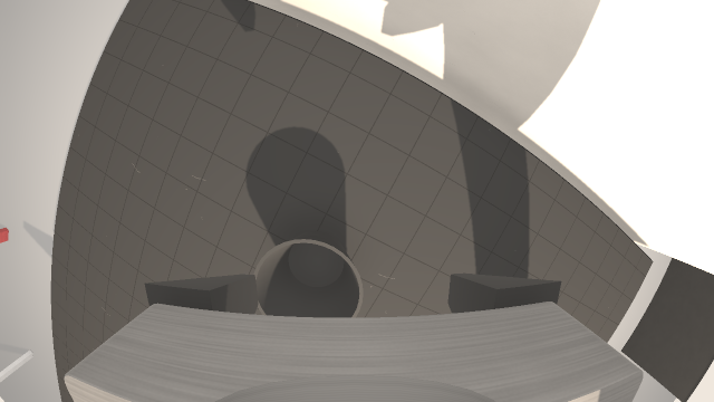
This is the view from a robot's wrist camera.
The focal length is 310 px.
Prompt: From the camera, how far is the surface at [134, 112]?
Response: 11.2 in.

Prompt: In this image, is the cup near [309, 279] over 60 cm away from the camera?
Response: No.

